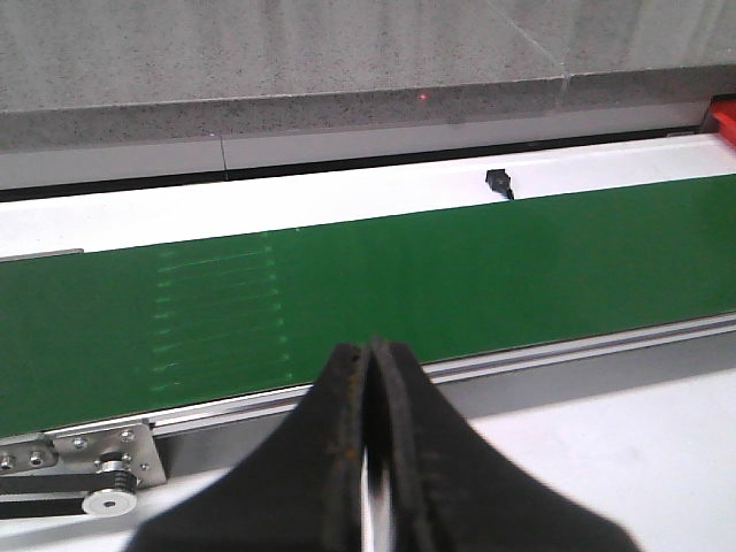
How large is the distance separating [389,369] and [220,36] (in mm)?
647

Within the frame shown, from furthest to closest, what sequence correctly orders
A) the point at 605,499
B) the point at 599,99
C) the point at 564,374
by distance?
the point at 599,99, the point at 564,374, the point at 605,499

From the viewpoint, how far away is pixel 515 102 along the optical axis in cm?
61.5

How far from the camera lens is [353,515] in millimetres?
66

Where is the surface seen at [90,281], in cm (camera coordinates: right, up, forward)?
(-19.3, -2.1, 39.4)

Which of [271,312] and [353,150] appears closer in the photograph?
[271,312]

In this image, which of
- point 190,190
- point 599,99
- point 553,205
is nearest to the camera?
point 553,205

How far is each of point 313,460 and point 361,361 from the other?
3.7cm

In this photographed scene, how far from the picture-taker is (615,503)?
357 mm

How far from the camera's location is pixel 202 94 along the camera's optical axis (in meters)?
0.55

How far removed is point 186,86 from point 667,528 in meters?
0.54

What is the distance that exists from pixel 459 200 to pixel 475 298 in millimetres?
224

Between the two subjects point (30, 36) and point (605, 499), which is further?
point (30, 36)

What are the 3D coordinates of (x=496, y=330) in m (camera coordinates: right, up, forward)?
(0.083, -0.052, 0.368)

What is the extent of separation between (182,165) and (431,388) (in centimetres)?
55.4

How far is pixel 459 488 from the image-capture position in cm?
6.7

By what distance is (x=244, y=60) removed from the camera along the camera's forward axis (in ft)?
2.02

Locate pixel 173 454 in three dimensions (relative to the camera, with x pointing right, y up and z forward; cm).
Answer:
(-12.8, -13.3, 37.1)

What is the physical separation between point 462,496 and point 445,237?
0.38 metres

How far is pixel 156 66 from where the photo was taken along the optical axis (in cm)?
59.4

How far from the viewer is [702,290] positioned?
402 millimetres

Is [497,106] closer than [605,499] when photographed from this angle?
No

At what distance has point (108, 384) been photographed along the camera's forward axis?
331mm
